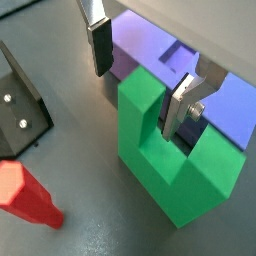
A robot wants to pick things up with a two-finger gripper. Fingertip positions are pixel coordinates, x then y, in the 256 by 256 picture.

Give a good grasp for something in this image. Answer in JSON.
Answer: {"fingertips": [[161, 212], [202, 126]]}

